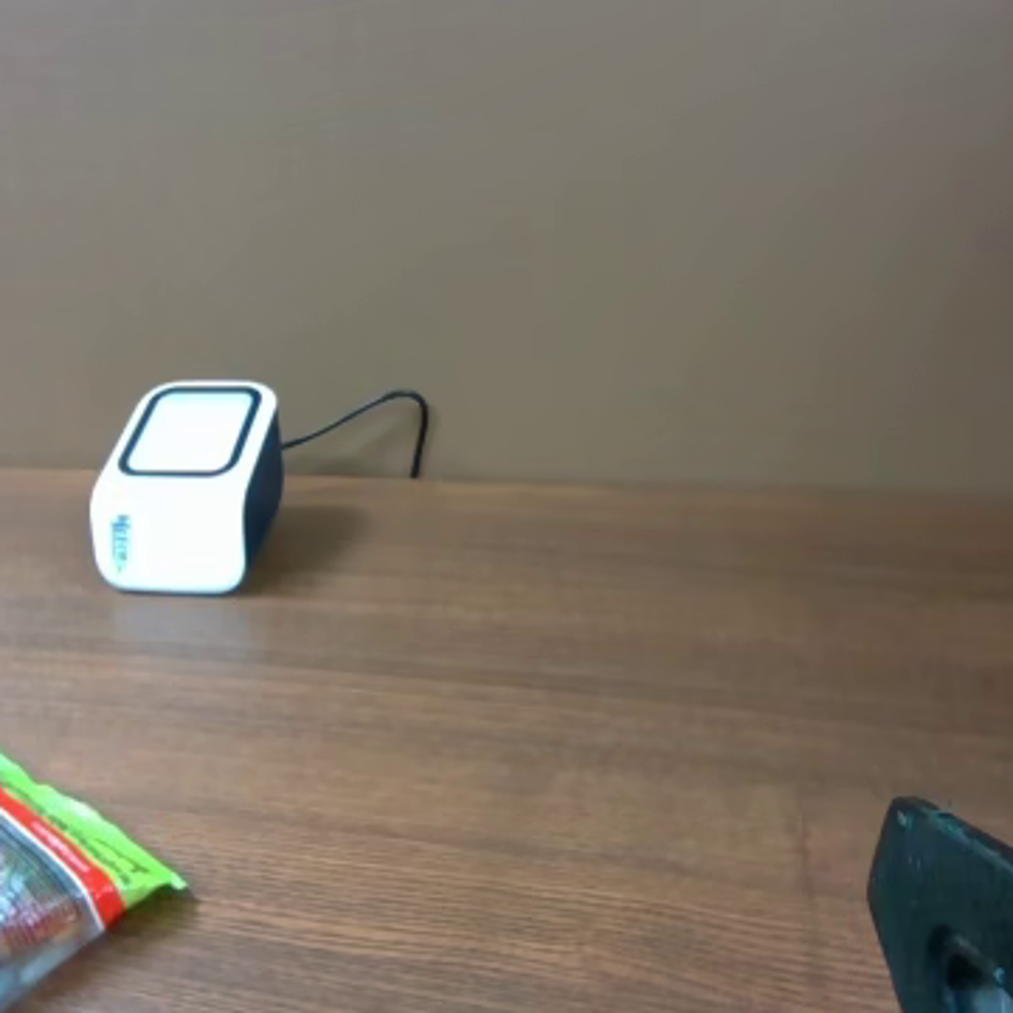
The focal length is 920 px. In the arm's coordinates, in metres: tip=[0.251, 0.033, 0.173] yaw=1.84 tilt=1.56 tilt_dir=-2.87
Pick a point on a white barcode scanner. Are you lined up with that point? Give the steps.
White barcode scanner: pixel (189, 488)
Going straight down, the gripper lands: below the picture
Offset right in the picture: about -0.139 m
Offset up in the picture: about 0.382 m
Picture right, in the arm's axes = (cos(yaw), sin(yaw)) = (cos(1.84), sin(1.84)) = (-0.266, 0.964)
Picture up, in the arm's axes = (-sin(yaw), cos(yaw)) = (-0.964, -0.266)
Move = offset right * picture right + offset up * picture up = -0.139 * (-0.266, 0.964) + 0.382 * (-0.964, -0.266) = (-0.331, -0.236) m
Target = tip + move = (0.251, 0.033) + (-0.331, -0.236) = (-0.080, -0.203) m
Length of the move = sqrt((-0.331)^2 + (-0.236)^2) = 0.407 m
Lined up (within 0.02 m)? 0.407 >= 0.02, so no
